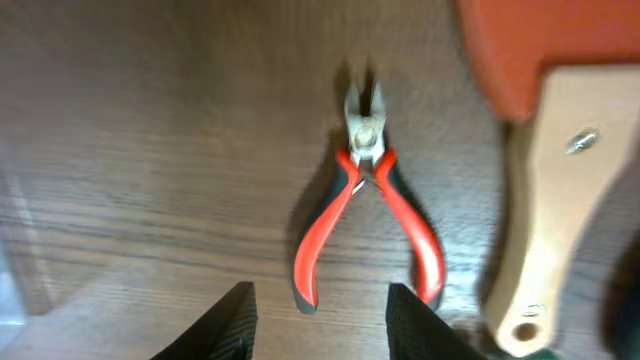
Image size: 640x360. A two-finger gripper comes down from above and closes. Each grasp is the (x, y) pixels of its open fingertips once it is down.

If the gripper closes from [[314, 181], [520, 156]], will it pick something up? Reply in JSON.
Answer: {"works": false, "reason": "slips"}

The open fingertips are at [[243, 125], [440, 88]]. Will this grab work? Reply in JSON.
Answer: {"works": false, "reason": "off_balance"}

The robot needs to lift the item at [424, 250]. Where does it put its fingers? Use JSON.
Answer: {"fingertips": [[271, 241], [456, 214]]}

